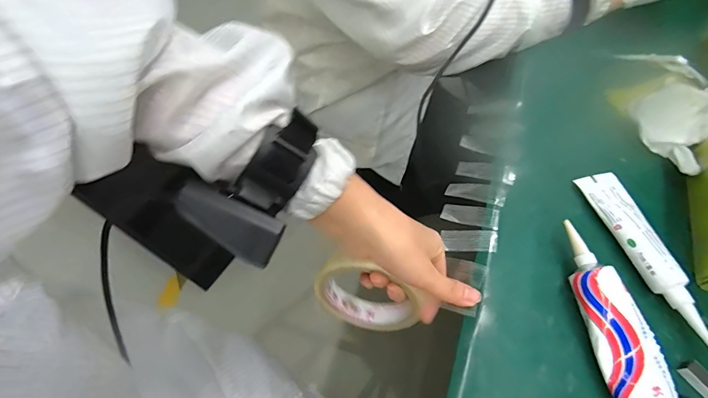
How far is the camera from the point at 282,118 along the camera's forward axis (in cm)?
23.9

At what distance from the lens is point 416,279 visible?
0.927 ft

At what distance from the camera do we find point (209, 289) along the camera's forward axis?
1049mm

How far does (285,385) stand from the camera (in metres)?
0.434

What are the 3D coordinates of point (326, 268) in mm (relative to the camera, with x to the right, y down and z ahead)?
(-23, 58, 317)

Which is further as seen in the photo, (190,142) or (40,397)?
(190,142)

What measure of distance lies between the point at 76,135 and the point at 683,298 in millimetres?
402

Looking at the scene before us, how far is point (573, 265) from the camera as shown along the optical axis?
0.993ft

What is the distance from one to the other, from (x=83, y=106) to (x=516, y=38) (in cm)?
42.5

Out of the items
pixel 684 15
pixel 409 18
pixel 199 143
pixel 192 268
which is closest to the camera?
pixel 199 143

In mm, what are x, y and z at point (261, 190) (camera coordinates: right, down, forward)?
(-62, -6, 252)

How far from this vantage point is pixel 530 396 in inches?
11.01

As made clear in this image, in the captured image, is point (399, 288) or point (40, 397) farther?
point (399, 288)

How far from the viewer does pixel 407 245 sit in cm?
26.8

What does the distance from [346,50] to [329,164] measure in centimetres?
45.1

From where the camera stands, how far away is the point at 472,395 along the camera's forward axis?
297 mm

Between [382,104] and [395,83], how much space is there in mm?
43

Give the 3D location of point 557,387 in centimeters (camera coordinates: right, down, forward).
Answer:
(14.7, 13.7, 27.4)

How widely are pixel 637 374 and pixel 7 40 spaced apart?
0.388m

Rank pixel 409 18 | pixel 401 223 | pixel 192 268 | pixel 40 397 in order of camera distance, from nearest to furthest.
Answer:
pixel 40 397, pixel 401 223, pixel 409 18, pixel 192 268

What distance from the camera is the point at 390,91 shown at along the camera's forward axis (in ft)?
2.207

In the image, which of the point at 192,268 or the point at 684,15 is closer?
the point at 684,15

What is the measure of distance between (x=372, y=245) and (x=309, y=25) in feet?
1.533
